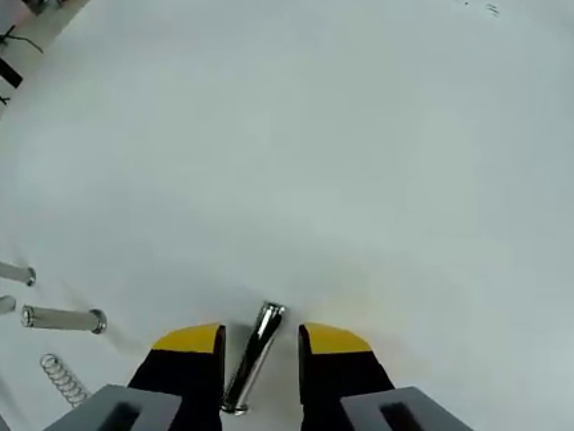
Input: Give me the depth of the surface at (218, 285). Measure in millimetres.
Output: Around 139 millimetres.
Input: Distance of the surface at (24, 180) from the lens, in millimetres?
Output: 200 millimetres, roughly.
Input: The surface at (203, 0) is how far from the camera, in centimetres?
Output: Somewhere near 23.7 centimetres.
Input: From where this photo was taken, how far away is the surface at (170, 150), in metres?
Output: Close to 0.171 metres.
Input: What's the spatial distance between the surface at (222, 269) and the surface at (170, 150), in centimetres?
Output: Roughly 8.8 centimetres.
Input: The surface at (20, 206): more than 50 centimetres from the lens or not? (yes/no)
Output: No.
